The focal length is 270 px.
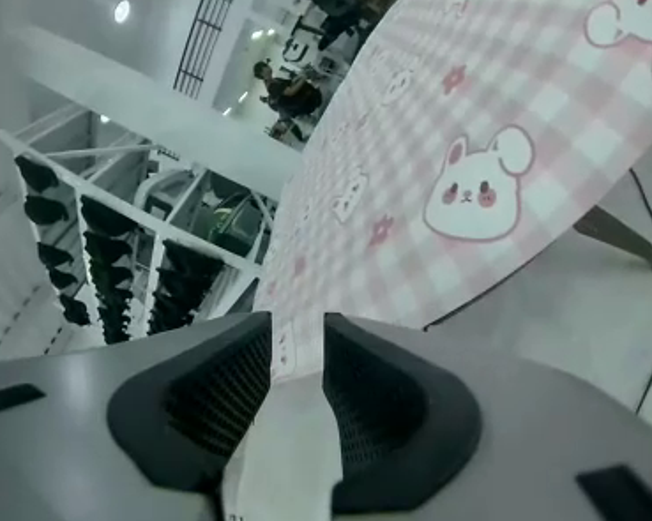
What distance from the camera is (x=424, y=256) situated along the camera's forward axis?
201 millimetres

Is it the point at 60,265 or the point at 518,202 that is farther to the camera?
the point at 60,265

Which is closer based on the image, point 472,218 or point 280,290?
point 472,218

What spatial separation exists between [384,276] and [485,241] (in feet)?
0.321

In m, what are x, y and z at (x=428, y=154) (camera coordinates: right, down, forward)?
(0.098, -0.094, 0.228)

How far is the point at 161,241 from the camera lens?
1.004 m

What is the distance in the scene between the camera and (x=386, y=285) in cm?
23.3

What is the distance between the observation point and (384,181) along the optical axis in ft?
0.948

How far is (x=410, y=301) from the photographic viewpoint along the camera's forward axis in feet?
0.659

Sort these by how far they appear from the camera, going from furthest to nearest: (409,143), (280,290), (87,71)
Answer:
1. (87,71)
2. (280,290)
3. (409,143)

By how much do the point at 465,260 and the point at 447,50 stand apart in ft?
0.811

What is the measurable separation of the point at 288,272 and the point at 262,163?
3.299 feet

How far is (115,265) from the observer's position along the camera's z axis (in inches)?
47.11

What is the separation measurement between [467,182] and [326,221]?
253 millimetres

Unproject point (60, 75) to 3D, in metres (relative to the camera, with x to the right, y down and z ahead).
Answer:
(-1.460, -0.912, 0.804)

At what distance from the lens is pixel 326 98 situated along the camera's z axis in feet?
9.368

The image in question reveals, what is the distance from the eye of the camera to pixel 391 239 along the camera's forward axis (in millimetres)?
246

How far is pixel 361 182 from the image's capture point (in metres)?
0.344

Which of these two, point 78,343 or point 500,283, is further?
point 78,343

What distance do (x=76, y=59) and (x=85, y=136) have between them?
47.1 centimetres

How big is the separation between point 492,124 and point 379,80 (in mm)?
329

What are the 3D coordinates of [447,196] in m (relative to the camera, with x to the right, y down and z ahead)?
(0.094, -0.045, 0.193)

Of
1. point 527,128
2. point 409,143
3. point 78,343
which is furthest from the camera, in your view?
point 78,343
